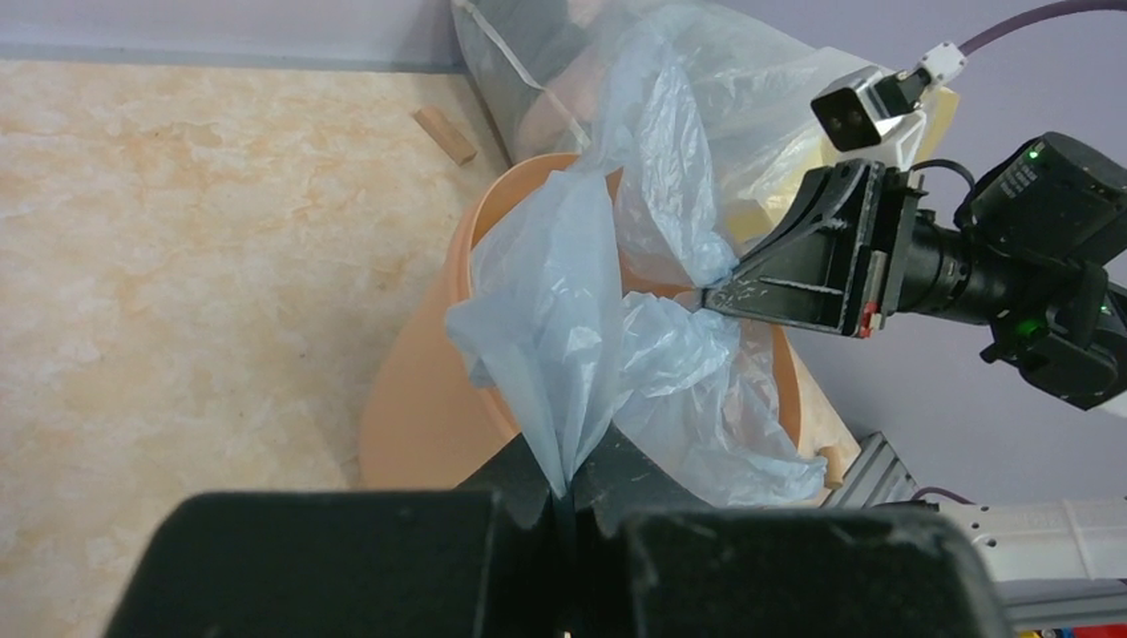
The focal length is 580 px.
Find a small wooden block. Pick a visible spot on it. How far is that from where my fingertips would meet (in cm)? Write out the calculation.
Where the fingertips would meet: at (573, 394), depth ≈ 14.9 cm
Small wooden block: at (432, 120), depth ≈ 66.1 cm
Forward = object depth - fingertip depth = 66.1 - 14.9 = 51.2 cm
Right of the fingertips ≈ -16.2 cm
Down from the fingertips ≈ -24.9 cm
Straight-line distance = √(forward² + right² + down²) = √(51.2² + (-16.2)² + (-24.9)²) = 59.2 cm
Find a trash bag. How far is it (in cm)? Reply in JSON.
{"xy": [593, 355], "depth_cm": 10.3}
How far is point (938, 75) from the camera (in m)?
0.321
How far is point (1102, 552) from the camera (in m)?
0.460
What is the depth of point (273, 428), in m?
0.417
